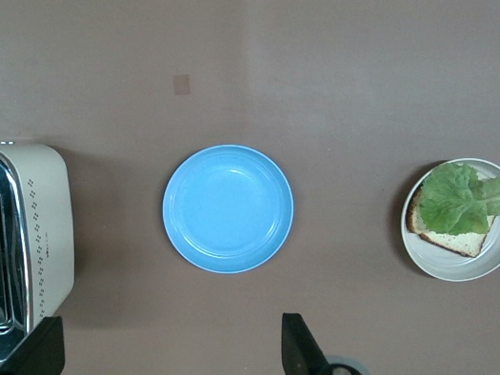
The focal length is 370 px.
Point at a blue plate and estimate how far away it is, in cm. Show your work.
Pixel: (228, 198)
Endpoints: (163, 208), (292, 208)
Size in the image = 292 − 163 = 129 px
Real size ≈ 19.8 cm
Depth = focal length × real size ÷ size in the image = 370 × 19.8 ÷ 129 = 56.8 cm
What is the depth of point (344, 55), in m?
0.560
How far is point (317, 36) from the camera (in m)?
0.554
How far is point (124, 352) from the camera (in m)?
0.605
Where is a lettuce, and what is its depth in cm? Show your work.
Pixel: (456, 203)
Endpoints: (460, 165), (460, 233)
Size in the image = 233 − 165 = 68 px
Real size ≈ 10.7 cm
Depth = focal length × real size ÷ size in the image = 370 × 10.7 ÷ 68 = 58.2 cm
